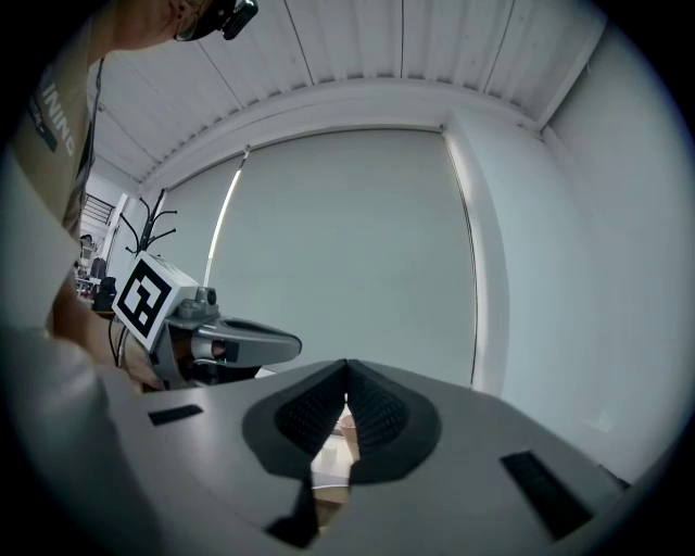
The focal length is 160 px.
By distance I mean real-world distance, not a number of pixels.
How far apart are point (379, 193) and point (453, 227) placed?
17.91 inches

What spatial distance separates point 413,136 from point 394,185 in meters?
0.544

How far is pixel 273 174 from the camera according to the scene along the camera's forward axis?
103.1 centimetres

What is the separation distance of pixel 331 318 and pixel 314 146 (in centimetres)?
124.1

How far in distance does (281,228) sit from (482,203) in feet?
3.664

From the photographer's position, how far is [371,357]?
719 mm

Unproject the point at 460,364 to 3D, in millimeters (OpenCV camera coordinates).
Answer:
(543, 427, 652)

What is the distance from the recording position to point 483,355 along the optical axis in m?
0.602

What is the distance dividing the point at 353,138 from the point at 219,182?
122.4 centimetres

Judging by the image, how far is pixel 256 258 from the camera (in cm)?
90.4

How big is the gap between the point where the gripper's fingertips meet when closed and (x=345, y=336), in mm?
688

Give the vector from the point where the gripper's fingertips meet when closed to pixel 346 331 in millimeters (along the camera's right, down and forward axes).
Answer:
(-5, 209, 652)

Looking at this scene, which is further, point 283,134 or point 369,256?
point 283,134

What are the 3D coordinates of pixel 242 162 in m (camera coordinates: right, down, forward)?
(-0.957, -1.027, 1.136)

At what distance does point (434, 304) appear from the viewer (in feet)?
2.390

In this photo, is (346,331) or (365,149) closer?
(346,331)

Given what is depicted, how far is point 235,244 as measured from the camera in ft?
3.126

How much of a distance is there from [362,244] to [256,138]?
142.5 cm

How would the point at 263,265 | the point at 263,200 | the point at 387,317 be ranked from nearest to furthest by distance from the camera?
the point at 387,317, the point at 263,265, the point at 263,200

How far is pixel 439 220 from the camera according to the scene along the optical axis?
2.639 feet

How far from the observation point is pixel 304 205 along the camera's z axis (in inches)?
36.52

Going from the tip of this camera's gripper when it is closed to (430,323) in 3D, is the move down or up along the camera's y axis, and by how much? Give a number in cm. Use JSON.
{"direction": "down", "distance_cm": 16.6}

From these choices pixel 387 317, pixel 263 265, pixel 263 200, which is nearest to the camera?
pixel 387 317

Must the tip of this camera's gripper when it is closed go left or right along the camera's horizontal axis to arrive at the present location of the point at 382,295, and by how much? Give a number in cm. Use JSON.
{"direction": "right", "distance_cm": 16.6}

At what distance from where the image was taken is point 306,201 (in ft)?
3.058

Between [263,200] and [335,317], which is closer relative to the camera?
[335,317]

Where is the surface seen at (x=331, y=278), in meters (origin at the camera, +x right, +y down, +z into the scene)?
(-0.090, 0.009, 0.818)
